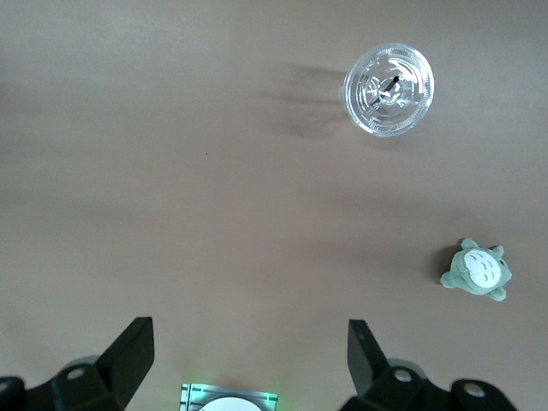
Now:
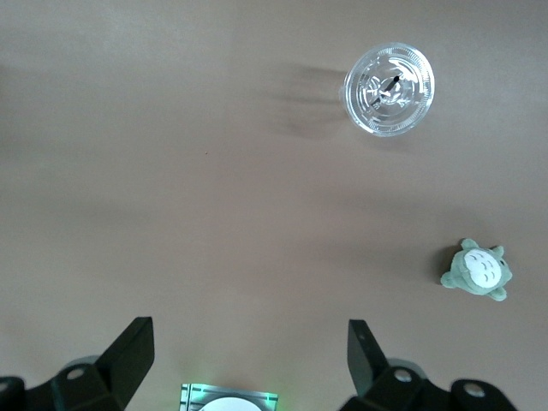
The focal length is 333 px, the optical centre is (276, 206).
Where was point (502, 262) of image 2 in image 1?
[501, 262]
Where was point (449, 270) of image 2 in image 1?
[448, 270]
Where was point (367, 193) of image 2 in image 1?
[367, 194]
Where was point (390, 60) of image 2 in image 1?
[390, 60]
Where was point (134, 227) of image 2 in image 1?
[134, 227]
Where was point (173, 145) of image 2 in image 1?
[173, 146]
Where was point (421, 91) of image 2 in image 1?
[421, 91]
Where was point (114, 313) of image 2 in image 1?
[114, 313]
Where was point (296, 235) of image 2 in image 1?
[296, 235]
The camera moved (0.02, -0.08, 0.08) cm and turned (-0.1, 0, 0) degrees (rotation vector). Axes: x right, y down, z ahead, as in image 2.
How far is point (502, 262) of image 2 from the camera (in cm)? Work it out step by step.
In image 1: (501, 262)
Lens distortion: small
With the camera's turn undone = (501, 262) rotated by (0.1, 0, 0) degrees = (501, 261)
Shift in x = 501 - 502 = -1 px, too small to triangulate
Depth by eye ≈ 55.5 cm
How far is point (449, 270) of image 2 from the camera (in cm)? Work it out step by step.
In image 1: (448, 270)
Lens distortion: small
With the camera's turn undone = (448, 270) rotated by (0.1, 0, 0) degrees = (448, 269)
Shift in x = 448 - 449 = -1 px, too small to triangulate
Depth by eye ≈ 58.9 cm
